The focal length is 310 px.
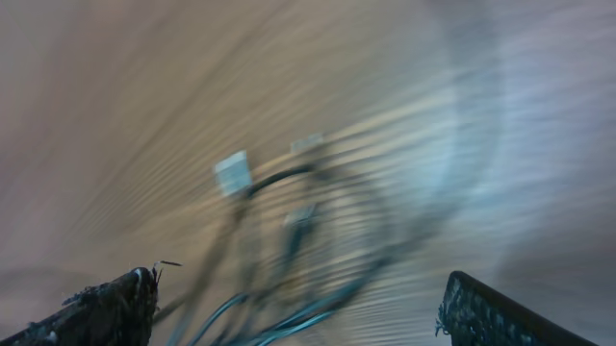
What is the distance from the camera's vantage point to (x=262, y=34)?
26.0cm

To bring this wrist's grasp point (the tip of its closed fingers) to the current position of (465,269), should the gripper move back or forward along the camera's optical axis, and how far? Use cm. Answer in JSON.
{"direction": "forward", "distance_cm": 7.5}

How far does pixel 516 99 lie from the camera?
15.9cm

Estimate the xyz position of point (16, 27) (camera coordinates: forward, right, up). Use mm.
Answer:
(525, -489, 244)

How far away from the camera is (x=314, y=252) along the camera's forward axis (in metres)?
0.226

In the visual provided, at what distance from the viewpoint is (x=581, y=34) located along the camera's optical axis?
145 mm

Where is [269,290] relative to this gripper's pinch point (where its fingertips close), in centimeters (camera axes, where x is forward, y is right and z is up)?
(15.4, -2.9, -6.1)

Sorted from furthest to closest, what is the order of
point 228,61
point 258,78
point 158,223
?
point 158,223 → point 228,61 → point 258,78

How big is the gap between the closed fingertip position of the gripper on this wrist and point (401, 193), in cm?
11.5

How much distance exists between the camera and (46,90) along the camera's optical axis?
1.836 ft

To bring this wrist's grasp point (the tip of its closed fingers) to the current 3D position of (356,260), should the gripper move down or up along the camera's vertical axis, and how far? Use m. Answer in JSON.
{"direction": "down", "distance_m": 0.025}

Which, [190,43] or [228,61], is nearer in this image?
[228,61]

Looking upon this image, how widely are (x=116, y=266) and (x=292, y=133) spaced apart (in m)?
0.313

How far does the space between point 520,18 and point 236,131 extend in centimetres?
21.1

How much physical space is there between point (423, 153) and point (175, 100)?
26.1 centimetres

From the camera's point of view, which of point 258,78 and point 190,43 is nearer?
point 258,78

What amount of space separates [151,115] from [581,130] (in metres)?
0.373

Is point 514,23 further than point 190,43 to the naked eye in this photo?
No

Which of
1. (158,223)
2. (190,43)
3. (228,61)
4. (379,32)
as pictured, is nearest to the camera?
(379,32)

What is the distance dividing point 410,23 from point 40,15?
706 millimetres

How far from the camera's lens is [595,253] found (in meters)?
0.140

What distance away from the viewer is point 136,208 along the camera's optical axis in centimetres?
36.8

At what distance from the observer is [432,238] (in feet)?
0.590

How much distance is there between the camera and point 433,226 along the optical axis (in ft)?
0.590

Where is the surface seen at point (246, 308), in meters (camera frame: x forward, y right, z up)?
(0.262, -0.049, -0.115)

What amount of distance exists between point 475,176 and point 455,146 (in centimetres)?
1.9

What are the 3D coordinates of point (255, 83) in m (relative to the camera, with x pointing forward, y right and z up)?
(0.263, -0.042, 0.074)
